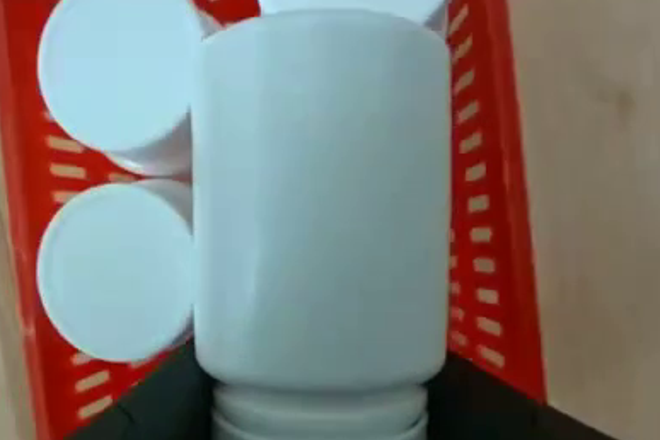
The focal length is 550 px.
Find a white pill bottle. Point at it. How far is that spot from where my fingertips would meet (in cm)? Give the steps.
Where the fingertips would meet: pixel (310, 358), depth ≈ 11.0 cm
White pill bottle: pixel (319, 113), depth ≈ 8.1 cm
Forward = object depth − fingertip depth = 8.1 − 11.0 = -2.9 cm
Right of the fingertips ≈ -0.1 cm
Down from the fingertips ≈ -4.1 cm
Total distance = √(forward² + right² + down²) = √((-2.9)² + (-0.1)² + (-4.1)²) = 5.0 cm
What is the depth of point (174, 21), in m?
0.104
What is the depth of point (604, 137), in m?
0.171
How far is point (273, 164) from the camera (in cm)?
8.4
